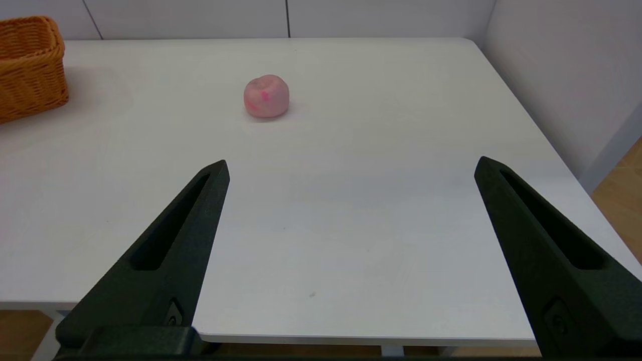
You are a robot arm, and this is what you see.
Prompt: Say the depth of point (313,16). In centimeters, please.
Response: Somewhere near 65.1 centimetres.

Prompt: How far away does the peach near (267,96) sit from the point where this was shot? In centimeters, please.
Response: It's 43.2 centimetres away.

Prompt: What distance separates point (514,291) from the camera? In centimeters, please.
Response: Somewhere near 26.3 centimetres.

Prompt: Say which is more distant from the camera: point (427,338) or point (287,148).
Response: It would be point (287,148).

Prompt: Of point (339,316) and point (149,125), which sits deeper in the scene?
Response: Point (149,125) is more distant.

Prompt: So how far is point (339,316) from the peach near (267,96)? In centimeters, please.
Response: ~29.6 centimetres

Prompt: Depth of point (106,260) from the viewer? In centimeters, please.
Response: That's 29.4 centimetres.

